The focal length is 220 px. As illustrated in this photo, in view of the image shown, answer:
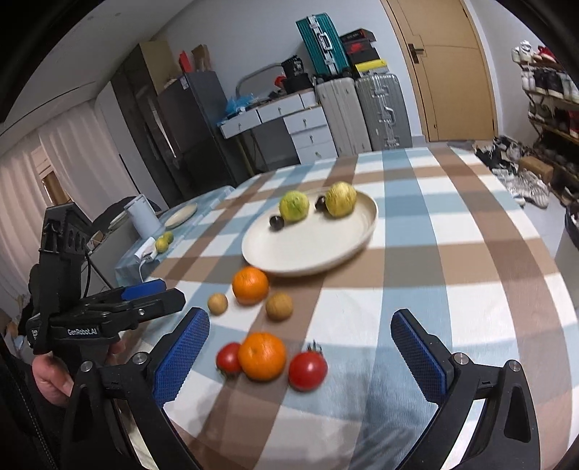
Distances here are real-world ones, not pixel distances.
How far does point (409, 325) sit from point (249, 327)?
18.3 centimetres

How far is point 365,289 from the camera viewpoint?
221 mm

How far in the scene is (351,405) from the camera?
0.133m

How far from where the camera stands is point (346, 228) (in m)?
0.310

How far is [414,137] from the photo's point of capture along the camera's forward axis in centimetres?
192.7

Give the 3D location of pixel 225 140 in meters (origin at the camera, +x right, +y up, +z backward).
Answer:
(-0.776, 1.148, -2.042)

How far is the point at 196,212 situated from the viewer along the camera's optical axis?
989mm

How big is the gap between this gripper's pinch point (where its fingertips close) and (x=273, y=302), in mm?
95

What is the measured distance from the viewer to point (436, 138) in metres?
1.872

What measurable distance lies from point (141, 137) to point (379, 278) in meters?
3.323

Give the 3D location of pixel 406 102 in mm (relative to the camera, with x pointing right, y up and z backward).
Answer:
(1098, 1503, -1709)

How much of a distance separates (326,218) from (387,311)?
193mm

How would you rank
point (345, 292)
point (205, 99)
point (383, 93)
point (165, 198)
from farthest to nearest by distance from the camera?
1. point (165, 198)
2. point (205, 99)
3. point (383, 93)
4. point (345, 292)

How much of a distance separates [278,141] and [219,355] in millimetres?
2401

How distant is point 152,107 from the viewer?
1824 millimetres

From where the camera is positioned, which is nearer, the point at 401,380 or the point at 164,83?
the point at 401,380

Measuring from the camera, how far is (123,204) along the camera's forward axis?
154.8 cm

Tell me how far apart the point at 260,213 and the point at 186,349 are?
405mm

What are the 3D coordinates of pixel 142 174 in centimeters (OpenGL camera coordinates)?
(-231.7, 111.1, -252.1)

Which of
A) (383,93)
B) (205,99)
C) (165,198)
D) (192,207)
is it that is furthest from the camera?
(165,198)

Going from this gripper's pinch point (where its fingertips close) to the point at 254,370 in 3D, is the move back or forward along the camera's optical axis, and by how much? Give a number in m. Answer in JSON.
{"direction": "forward", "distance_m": 0.030}

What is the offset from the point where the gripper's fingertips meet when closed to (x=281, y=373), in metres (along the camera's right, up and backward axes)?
(-0.017, -0.073, -0.044)

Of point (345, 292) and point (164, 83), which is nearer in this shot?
point (345, 292)

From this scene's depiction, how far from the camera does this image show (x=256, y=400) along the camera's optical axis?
0.158 metres

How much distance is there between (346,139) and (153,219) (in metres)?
1.630

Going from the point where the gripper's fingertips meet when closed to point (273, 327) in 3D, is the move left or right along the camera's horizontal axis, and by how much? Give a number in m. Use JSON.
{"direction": "left", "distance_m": 0.028}

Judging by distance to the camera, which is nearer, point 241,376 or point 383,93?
point 241,376
